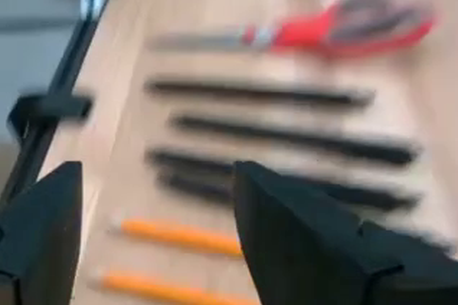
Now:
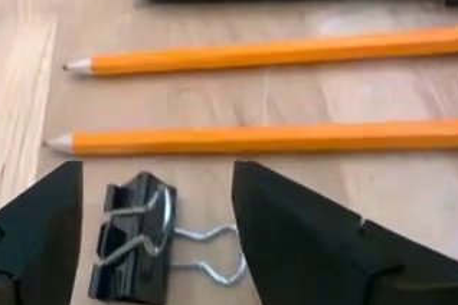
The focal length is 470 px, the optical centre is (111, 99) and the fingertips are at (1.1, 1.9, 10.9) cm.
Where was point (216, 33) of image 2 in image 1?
[208, 221]
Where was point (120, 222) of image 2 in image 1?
out of view
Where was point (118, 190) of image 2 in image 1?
out of view
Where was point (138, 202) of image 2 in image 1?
out of view
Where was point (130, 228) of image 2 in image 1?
out of view
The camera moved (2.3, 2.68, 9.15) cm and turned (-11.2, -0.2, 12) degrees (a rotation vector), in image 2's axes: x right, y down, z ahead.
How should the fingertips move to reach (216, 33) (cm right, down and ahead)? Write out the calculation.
Match in image 1: (208, 221)
Lens distortion: small
With the camera's turn undone = (208, 221) rotated by (11.2, 0.2, -12) degrees = (220, 105)
Disparity in y = 105 - 33 = 72 px
Pixels from centre = 105 - 99 = 6 px
Depth = (focal length * move down - pixels from centre * move ahead) / disparity = (470 * 2.68 - 6 * 9.15) / 72 = (1259.6 - 54.9) / 72 = 1204.7 / 72 = 16.7 cm
Right of the camera = (x - centre x) * depth / focal length = (216 - 111) * 16.7 / 470 = 3.7 cm
Down from the camera = (y - centre y) * depth / focal length = (33 - 99) * 16.7 / 470 = -2.3 cm
From the fingertips = (right, down, depth) - fingertips = (3.7, -2.3, 16.7) - (1.1, 1.9, 10.9) = (2.6, -4.2, 5.8) cm
If I closed now, would that point be between the fingertips? no
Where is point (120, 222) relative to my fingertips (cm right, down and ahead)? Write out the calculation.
Match in image 1: out of view, so can't triangulate
Estimated depth: about 13.1 cm
Right of the camera = (x - centre x) * depth / focal length = (120 - 111) * 13.1 / 470 = 0.3 cm
Down from the camera = (y - centre y) * depth / focal length = (222 - 99) * 13.1 / 470 = 3.4 cm
From the fingertips = (right, down, depth) - fingertips = (0.3, 3.4, 13.1) - (1.1, 1.9, 10.9) = (-0.8, 1.5, 2.2) cm
If I closed now, would that point be between the fingertips? no
